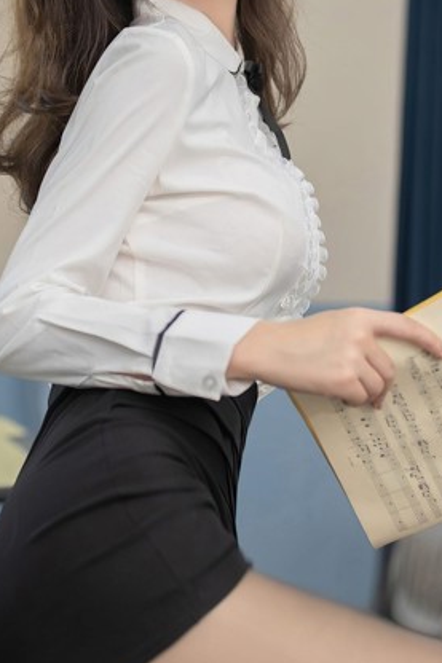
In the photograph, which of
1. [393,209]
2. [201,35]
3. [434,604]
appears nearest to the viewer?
[201,35]

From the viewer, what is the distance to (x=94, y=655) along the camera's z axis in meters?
1.05

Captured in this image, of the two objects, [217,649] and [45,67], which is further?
[45,67]

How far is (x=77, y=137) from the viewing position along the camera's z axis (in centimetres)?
118

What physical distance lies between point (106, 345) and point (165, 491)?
4.9 inches

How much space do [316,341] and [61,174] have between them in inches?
10.4

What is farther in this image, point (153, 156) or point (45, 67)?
point (45, 67)

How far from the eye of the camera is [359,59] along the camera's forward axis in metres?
4.13

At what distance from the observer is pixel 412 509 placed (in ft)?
3.95

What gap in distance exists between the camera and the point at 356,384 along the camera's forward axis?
3.54 ft

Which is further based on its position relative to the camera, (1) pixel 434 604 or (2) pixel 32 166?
(1) pixel 434 604

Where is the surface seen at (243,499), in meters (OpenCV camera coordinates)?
(0.07, 0.49, 4.09)

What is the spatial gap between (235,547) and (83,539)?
117 mm

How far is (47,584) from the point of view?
1.07m

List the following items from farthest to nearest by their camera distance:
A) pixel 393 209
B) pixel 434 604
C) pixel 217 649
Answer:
pixel 393 209 → pixel 434 604 → pixel 217 649

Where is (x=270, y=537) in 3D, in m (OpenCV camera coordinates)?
(0.15, 0.61, 4.13)

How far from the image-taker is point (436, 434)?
3.84 ft

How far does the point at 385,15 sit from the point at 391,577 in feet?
6.59

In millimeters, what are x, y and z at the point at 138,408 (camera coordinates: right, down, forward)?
(-68, 63, 1140)

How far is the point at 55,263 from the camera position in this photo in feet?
3.66

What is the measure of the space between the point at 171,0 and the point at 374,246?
2.93 metres

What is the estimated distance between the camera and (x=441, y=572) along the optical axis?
2577 millimetres

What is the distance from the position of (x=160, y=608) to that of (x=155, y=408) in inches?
7.0
